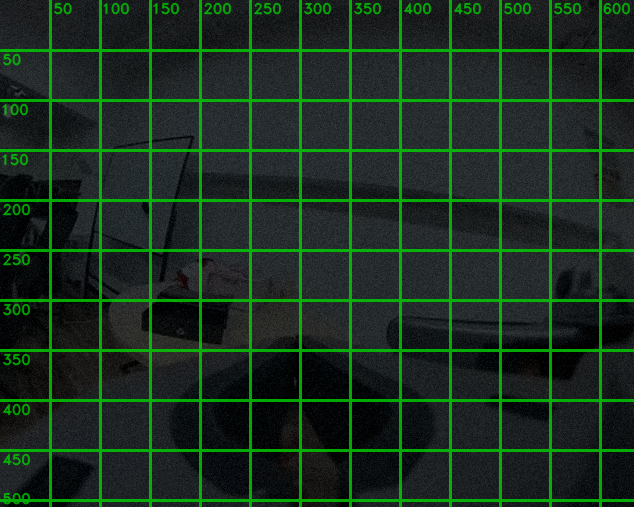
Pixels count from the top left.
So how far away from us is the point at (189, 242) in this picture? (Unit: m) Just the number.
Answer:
1.50
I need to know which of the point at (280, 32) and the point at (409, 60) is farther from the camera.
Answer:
point at (280, 32)
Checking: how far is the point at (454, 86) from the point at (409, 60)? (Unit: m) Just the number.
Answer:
0.35
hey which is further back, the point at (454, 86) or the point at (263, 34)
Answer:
point at (263, 34)
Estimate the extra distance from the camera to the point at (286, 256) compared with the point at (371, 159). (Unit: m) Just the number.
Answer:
0.22
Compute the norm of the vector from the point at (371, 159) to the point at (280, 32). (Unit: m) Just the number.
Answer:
1.50
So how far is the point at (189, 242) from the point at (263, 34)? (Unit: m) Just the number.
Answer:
1.96
